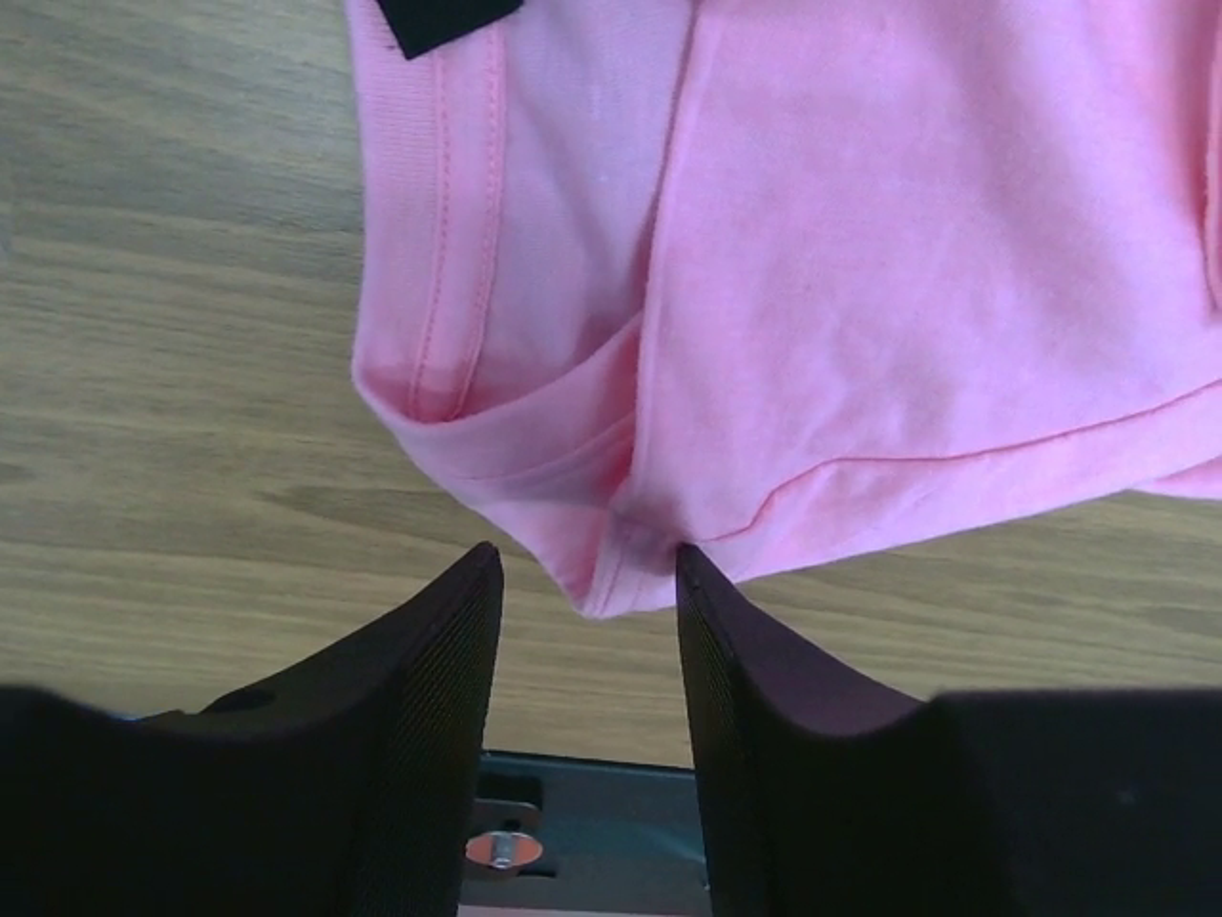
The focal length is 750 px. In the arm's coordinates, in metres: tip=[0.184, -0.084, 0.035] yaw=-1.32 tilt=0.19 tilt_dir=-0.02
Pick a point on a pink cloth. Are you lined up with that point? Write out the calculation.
Pink cloth: at (783, 285)
Going straight down, the gripper lands at: (583, 524)
Gap right in the picture ~ 0.037 m
Gap up in the picture ~ 0.051 m
Picture right, in the arm's axes = (cos(yaw), sin(yaw)) = (cos(-1.32), sin(-1.32)) = (0.248, -0.969)
Picture up, in the arm's axes = (-sin(yaw), cos(yaw)) = (0.969, 0.248)
Move = gap right * picture right + gap up * picture up = 0.037 * (0.248, -0.969) + 0.051 * (0.969, 0.248) = (0.059, -0.023) m
New position = tip + move = (0.184, -0.084) + (0.059, -0.023) = (0.243, -0.107) m
Distance to move = sqrt(0.059**2 + (-0.023)**2) = 0.063 m
Lined up (within 0.02 m)? 0.063 >= 0.02, so no
